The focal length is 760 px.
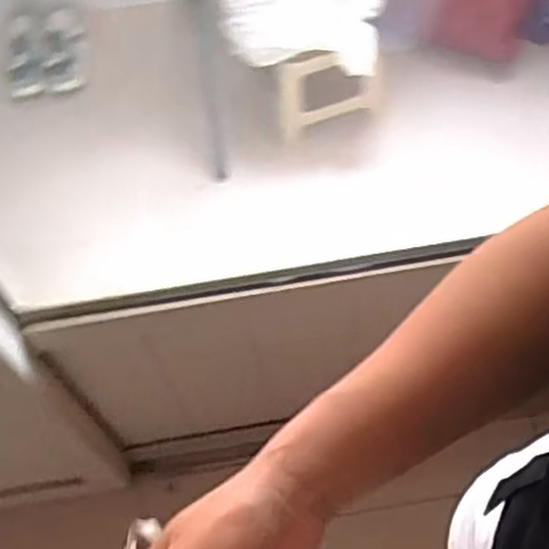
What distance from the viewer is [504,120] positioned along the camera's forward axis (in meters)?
1.98

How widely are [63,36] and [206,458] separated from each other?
1225 mm

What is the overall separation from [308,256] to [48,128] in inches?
28.17

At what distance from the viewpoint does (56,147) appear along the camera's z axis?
1.84 meters

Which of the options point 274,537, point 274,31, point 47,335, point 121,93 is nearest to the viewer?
point 274,537

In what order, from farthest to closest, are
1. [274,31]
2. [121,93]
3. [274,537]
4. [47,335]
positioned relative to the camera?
[121,93], [274,31], [47,335], [274,537]

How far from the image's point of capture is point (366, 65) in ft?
5.81

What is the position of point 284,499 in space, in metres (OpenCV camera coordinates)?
(0.005, 0.111, 0.367)

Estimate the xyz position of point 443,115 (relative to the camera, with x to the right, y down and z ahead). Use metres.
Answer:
(0.435, -0.409, 1.946)

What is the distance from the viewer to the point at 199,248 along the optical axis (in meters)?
1.95

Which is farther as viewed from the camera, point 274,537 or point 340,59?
point 340,59

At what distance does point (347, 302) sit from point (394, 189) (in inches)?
40.67

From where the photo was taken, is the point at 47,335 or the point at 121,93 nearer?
the point at 47,335

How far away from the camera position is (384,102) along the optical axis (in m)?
1.87

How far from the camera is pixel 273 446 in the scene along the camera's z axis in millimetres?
382

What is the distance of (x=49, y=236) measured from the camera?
1.85 m

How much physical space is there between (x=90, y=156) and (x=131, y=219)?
6.92 inches

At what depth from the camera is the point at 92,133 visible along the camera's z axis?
1.86 metres

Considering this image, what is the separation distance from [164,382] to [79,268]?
0.79 metres

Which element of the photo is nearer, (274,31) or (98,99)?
(274,31)

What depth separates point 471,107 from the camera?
1.95 meters

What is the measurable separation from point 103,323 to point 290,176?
1001 millimetres

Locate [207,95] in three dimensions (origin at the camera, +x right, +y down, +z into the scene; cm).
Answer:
(-15.7, -42.0, 181.2)
